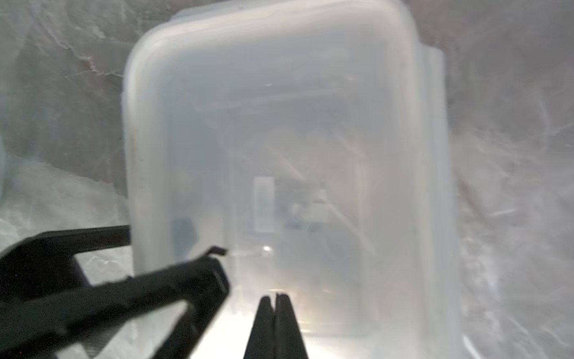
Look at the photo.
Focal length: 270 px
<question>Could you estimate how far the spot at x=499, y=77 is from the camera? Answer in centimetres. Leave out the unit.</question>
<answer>16.4</answer>
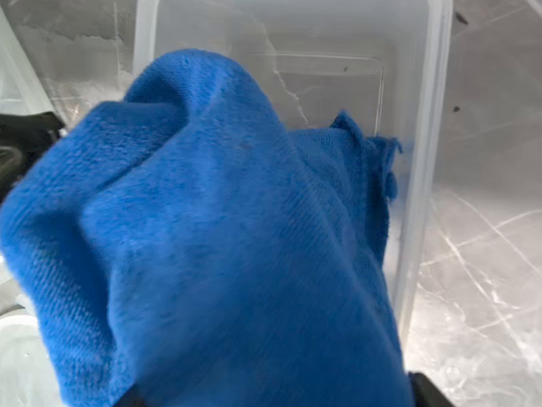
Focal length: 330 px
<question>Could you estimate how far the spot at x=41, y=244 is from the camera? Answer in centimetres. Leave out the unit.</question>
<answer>9.3</answer>
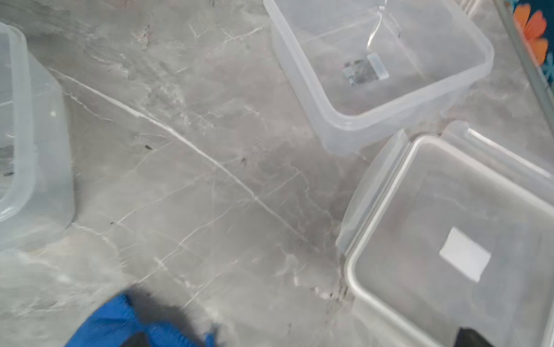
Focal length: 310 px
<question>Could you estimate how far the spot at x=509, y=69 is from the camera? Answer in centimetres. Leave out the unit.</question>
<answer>35.1</answer>
